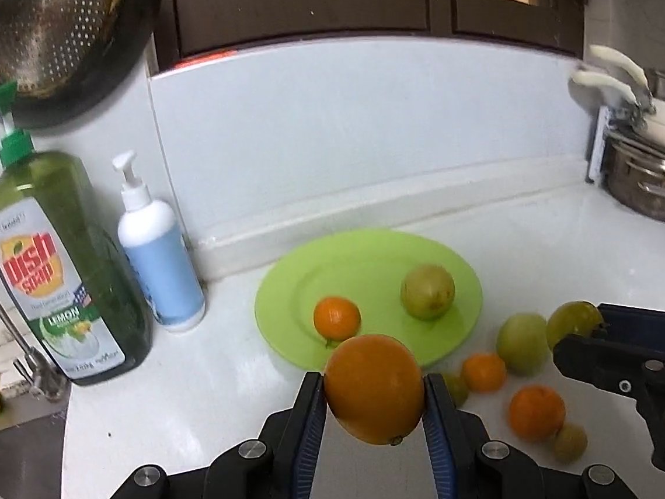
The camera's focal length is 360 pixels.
**Question:** Suppose something hits the greenish fruit at pixel x=427, y=293 on the side opposite the white pump bottle at pixel x=162, y=269. Does the greenish fruit at pixel x=427, y=293 move left or right in the image?
(A) right (B) left
**Answer:** B

**Question:** Suppose someone rolled the white pump bottle at pixel x=162, y=269 directly at the greenish fruit at pixel x=427, y=293. Would it head toward the left or right of the photo?
(A) right (B) left
**Answer:** A

